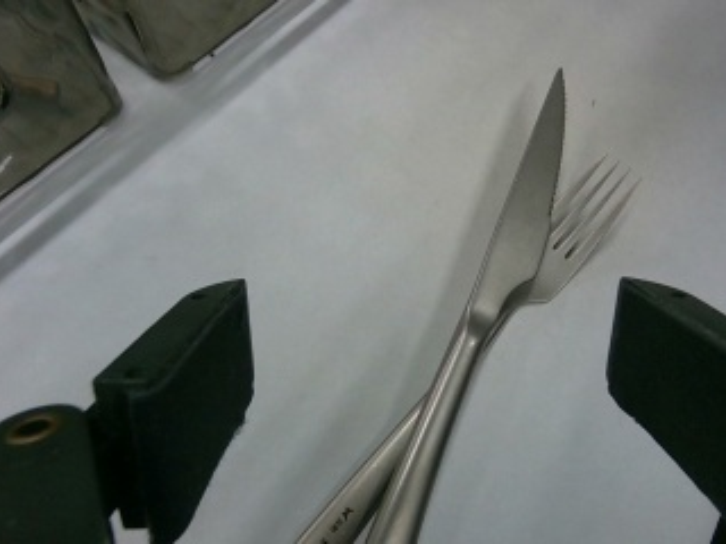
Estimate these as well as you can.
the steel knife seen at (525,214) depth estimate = 18 centimetres
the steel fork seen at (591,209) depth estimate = 20 centimetres
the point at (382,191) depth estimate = 20 centimetres
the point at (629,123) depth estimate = 22 centimetres
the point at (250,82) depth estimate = 22 centimetres
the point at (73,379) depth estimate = 16 centimetres
